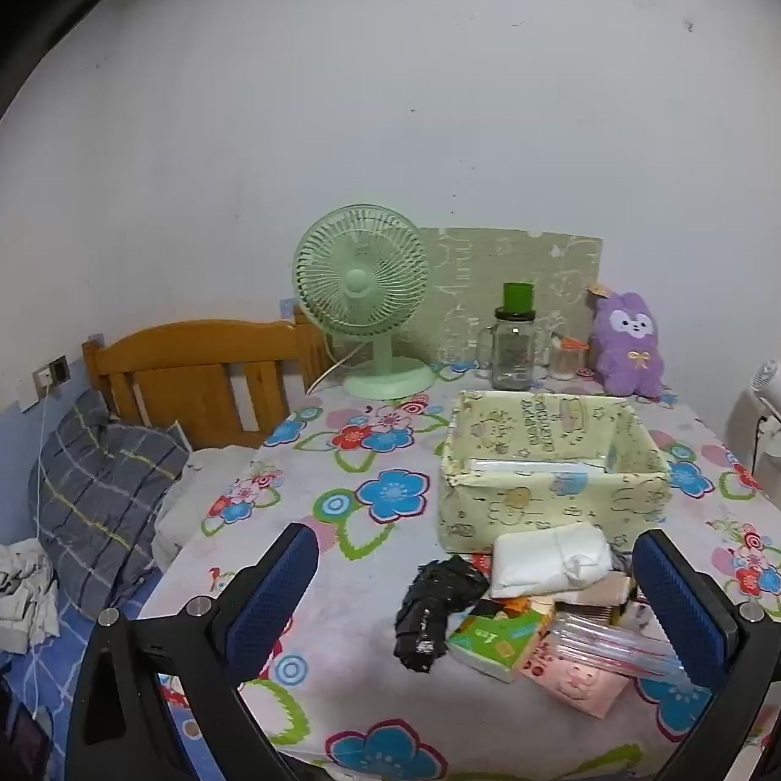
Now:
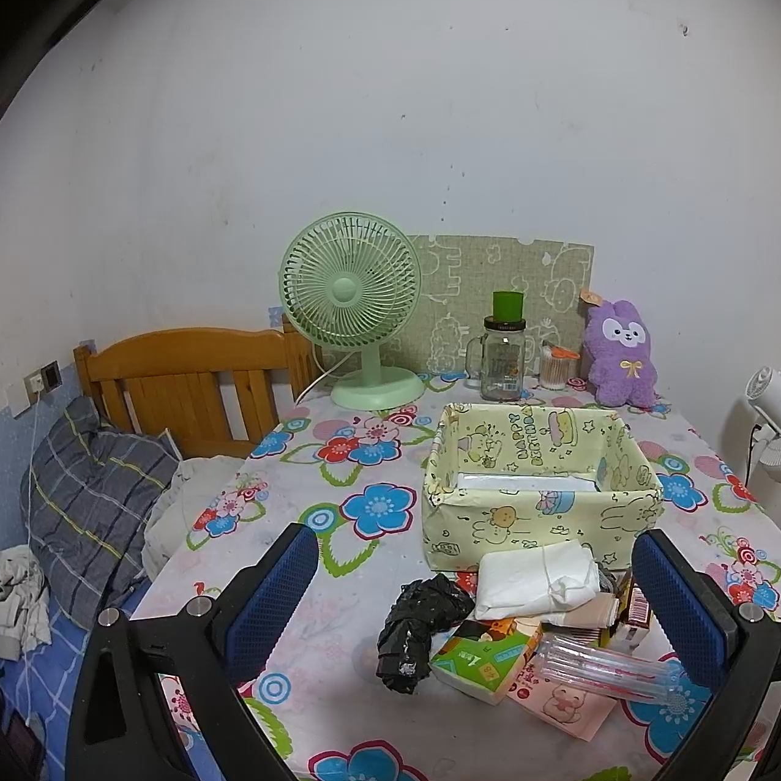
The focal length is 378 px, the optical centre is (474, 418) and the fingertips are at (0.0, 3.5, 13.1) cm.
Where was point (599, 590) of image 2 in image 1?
[611, 569]
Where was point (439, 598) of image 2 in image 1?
[455, 578]
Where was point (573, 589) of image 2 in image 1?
[586, 566]
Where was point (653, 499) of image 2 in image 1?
[662, 482]
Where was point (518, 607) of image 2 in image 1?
[533, 585]
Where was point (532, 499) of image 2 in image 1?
[546, 480]
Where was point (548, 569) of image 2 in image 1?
[562, 548]
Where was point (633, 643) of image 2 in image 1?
[642, 622]
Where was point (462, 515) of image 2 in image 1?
[478, 496]
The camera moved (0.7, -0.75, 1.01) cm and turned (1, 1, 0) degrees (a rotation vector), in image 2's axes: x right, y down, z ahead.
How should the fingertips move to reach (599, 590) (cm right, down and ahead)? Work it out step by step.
In image 1: (611, 569)
Lens distortion: too large to triangulate
Depth by eye ≈ 23.8 cm
Right of the camera ≈ 8.9 cm
Down from the camera ≈ 12.2 cm
Offset = (right, down, depth) − fingertips = (8.9, 12.2, 23.8) − (0.0, 3.5, 13.1) = (8.9, 8.7, 10.7) cm
If I closed now, would that point be between the fingertips? no
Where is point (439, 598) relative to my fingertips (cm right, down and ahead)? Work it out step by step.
In image 1: (455, 578)
Lens distortion: too large to triangulate
Depth by eye ≈ 25.9 cm
Right of the camera ≈ -2.6 cm
Down from the camera ≈ 13.4 cm
Offset = (right, down, depth) − fingertips = (-2.6, 13.4, 25.9) − (0.0, 3.5, 13.1) = (-2.6, 9.9, 12.8) cm
If I closed now, would that point be between the fingertips? no
